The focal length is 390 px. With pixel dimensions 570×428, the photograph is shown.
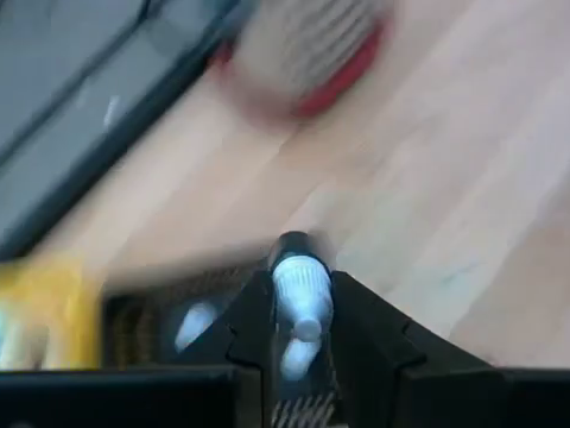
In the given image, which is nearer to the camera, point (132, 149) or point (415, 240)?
point (415, 240)

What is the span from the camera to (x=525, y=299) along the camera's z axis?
0.276 metres

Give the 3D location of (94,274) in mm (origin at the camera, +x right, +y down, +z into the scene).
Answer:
(-168, 53, 328)

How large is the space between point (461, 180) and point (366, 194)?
2.93 inches

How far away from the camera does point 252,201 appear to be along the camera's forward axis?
33.2cm

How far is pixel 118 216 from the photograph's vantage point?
13.59 inches

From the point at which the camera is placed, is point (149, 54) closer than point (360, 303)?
No

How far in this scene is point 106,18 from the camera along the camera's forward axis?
1872mm

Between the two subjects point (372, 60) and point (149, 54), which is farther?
point (149, 54)

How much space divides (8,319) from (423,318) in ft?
0.976

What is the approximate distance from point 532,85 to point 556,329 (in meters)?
0.200

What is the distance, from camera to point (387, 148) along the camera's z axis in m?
0.332

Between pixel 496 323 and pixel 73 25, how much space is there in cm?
229.0

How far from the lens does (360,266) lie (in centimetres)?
29.9

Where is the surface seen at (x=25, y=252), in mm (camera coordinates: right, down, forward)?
(-245, 36, 346)

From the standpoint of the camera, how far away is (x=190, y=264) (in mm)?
319

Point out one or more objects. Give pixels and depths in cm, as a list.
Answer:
- small white bottle (301, 291): 9.6 cm

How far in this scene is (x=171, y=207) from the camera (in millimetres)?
341
